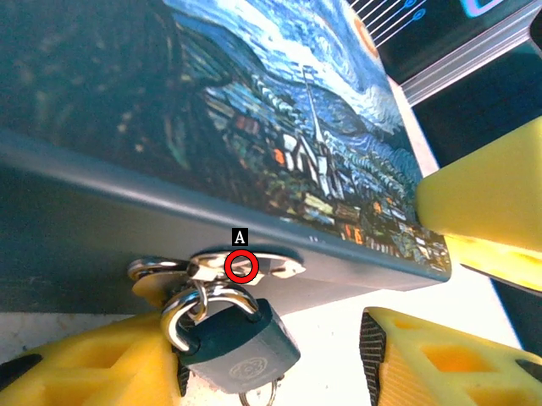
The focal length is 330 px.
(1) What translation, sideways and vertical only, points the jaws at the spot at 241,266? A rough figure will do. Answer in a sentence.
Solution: 1 centimetre to the left and 4 centimetres up should do it.
